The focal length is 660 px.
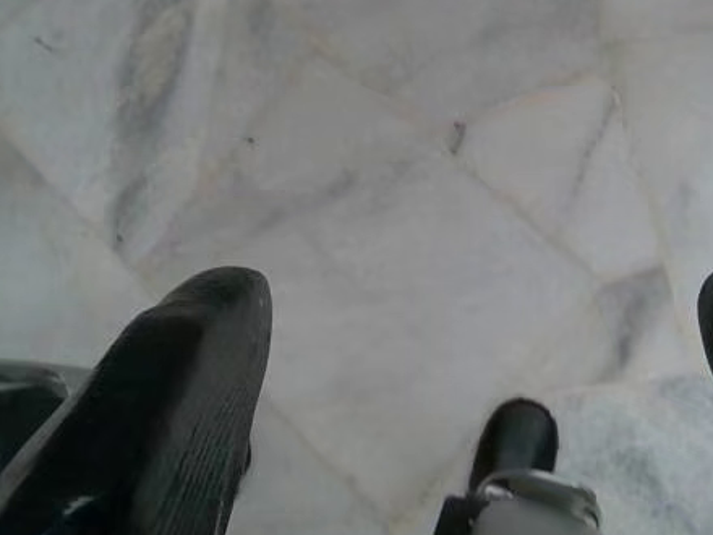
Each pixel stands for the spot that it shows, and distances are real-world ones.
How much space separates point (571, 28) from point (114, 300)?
55.4cm

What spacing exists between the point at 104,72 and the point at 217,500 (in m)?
0.77

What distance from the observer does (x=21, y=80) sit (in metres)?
0.79

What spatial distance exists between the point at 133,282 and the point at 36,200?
161mm

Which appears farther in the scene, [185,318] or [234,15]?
[234,15]

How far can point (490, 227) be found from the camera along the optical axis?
631 millimetres

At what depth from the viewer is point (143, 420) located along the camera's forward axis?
0.06 metres

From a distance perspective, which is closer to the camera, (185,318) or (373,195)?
(185,318)

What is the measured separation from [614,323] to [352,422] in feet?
0.89

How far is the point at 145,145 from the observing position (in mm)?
734

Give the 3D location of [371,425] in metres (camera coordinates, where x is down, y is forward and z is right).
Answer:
(0.156, 0.648, 0.016)

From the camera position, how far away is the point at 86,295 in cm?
74.2

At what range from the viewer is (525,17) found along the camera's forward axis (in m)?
0.63

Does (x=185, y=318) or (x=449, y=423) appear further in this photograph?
(x=449, y=423)

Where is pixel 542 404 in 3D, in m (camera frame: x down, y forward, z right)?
(0.130, 0.611, 0.175)

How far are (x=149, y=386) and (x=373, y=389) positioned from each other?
0.60 meters

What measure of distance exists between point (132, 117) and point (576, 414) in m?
0.56

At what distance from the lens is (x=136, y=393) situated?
0.06 meters

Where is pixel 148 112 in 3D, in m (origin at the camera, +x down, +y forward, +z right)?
(-0.171, 0.736, -0.229)

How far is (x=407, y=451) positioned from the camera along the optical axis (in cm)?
63.9

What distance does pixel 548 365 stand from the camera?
61.1cm
